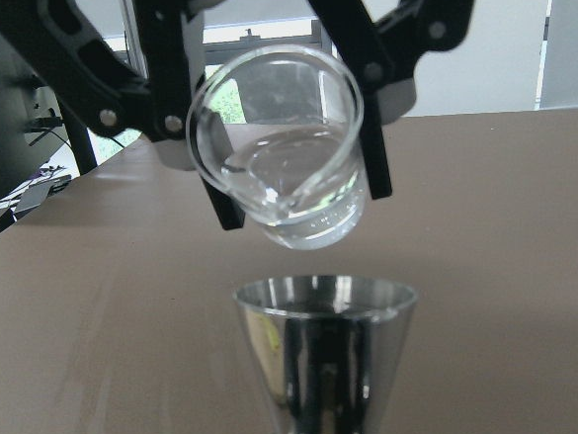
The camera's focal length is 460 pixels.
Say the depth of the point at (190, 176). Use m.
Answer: 0.883 meters
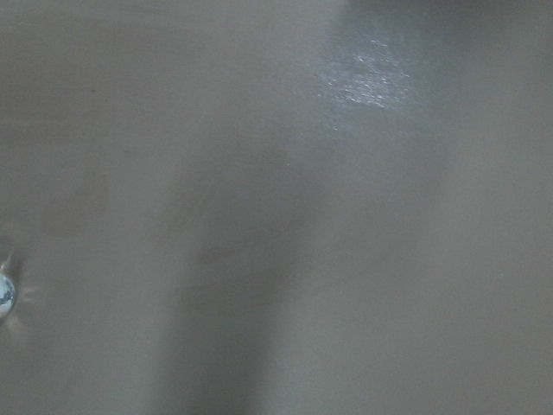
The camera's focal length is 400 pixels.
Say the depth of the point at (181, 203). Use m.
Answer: 0.379 meters
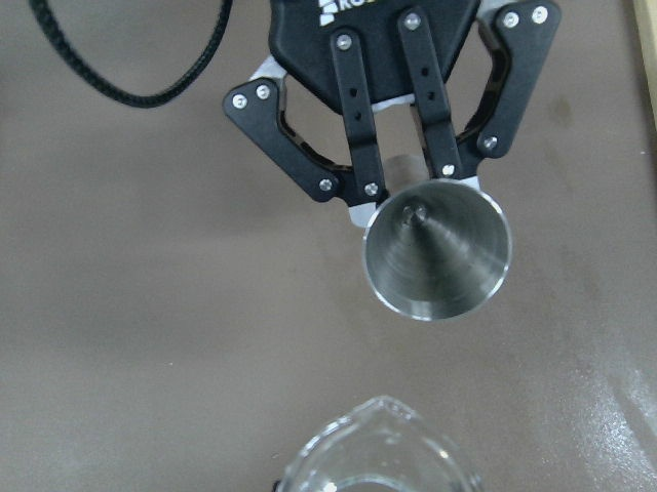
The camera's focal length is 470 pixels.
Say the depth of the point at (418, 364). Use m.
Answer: 0.361 meters
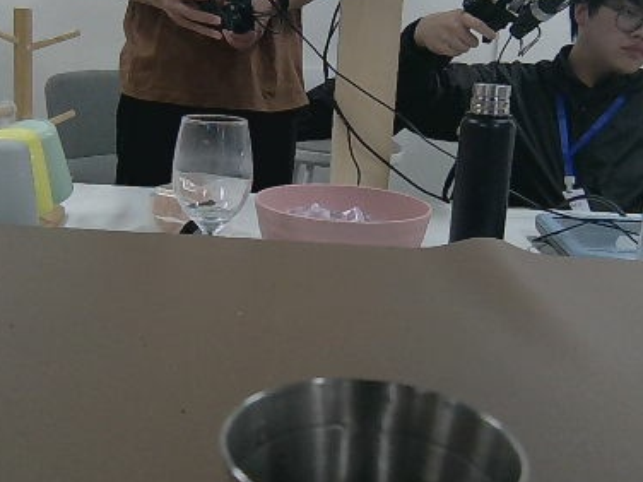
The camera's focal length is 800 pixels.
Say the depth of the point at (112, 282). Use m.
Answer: 0.544 meters
